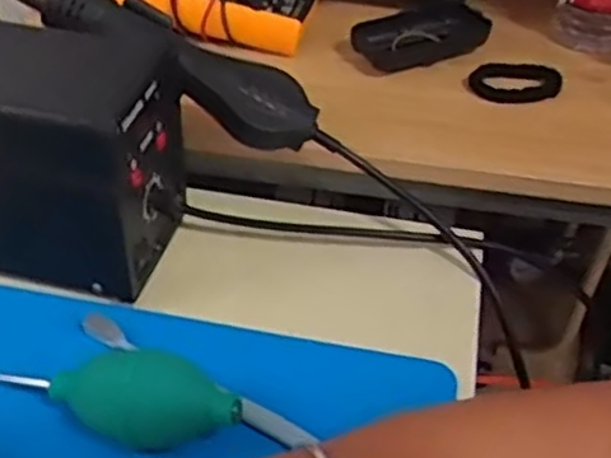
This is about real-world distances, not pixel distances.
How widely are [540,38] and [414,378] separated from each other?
35.0 centimetres

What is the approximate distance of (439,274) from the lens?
56.0 cm

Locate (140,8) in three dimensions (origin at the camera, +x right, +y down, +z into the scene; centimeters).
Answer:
(-10.8, -14.5, 54.7)

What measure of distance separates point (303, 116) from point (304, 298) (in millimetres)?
126

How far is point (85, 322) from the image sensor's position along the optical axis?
0.499m

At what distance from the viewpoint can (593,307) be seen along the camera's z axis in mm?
1239

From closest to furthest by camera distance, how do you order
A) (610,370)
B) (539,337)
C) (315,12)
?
(315,12), (539,337), (610,370)

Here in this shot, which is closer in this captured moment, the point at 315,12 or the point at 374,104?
the point at 374,104

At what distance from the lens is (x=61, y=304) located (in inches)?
20.28

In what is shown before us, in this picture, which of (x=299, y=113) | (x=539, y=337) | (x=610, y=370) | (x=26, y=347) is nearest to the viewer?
(x=26, y=347)

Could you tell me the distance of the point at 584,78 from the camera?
0.675 m

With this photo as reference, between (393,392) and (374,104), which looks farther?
(374,104)

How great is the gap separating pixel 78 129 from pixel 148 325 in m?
0.133

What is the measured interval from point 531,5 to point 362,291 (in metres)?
0.343

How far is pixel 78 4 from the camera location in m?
0.518

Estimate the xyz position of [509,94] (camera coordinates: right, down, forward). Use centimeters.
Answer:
(15.6, -10.3, 64.5)

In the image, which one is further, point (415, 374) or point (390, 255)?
point (390, 255)

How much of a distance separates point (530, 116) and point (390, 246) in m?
0.160

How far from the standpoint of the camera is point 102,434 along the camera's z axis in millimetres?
428

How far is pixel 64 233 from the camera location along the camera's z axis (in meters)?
0.488

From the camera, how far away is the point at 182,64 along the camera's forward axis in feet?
1.707

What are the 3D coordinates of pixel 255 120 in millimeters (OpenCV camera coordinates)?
(-32, -69, 530)

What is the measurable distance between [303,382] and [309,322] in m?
0.078
